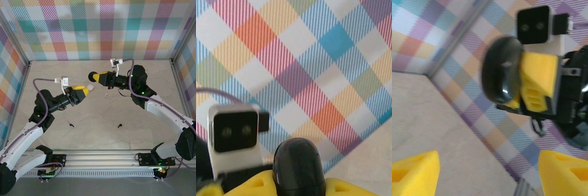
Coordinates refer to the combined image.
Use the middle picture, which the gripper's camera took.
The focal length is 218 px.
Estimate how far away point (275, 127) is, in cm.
70.0
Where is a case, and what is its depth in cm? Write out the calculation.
Position in the image: (298, 178)
Edge pixels: (278, 192), (325, 186)
Size in pixels = sqrt((325 - 278)^2 + (192 - 186)^2) = 47 px
Actual size ≈ 1.7 cm
Distance from the camera = focal length * actual size / size in pixels = 218 * 1.7 / 47 = 7.9 cm
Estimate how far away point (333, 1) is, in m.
0.641
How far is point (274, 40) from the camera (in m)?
0.635
